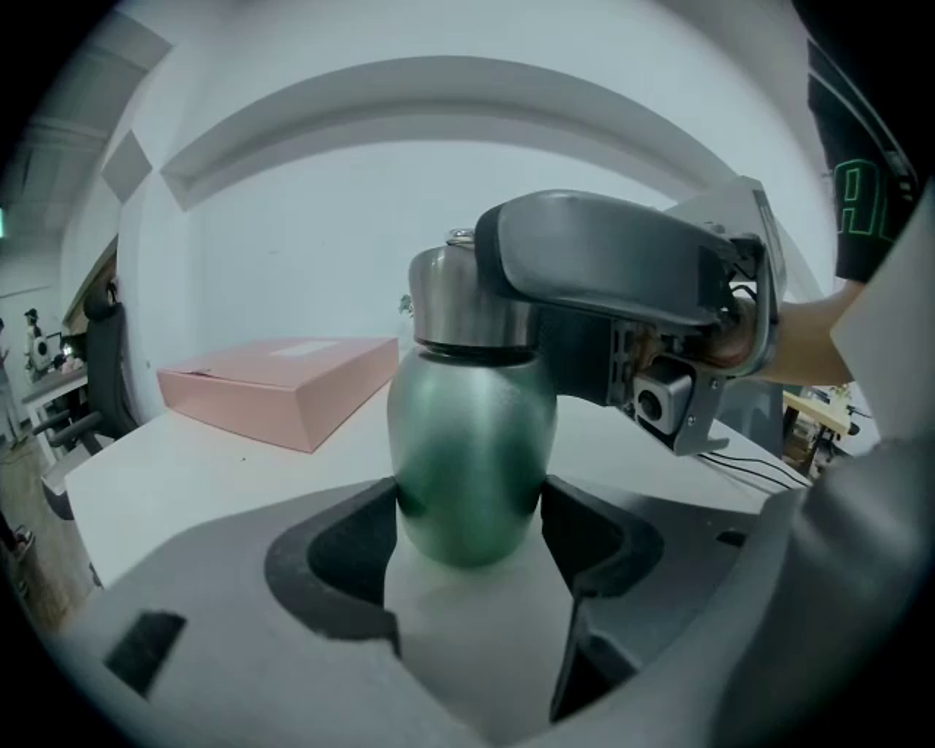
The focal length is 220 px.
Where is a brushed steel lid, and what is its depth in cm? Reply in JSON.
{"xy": [455, 308], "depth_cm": 6.0}
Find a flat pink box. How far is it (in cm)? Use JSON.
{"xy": [279, 384], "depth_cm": 14.1}
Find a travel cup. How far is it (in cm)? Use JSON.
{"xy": [471, 455], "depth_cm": 6.2}
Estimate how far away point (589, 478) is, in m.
0.143
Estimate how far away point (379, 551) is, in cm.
6.2
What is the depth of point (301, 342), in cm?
29.3
